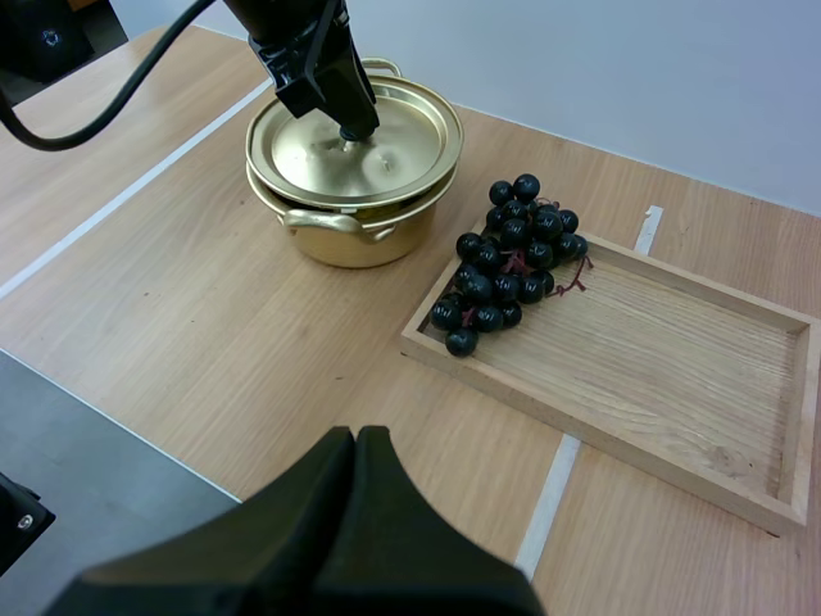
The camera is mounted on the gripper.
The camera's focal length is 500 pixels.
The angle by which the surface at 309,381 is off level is 0 degrees.
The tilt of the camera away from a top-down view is 36 degrees.
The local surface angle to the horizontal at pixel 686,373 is 0 degrees.
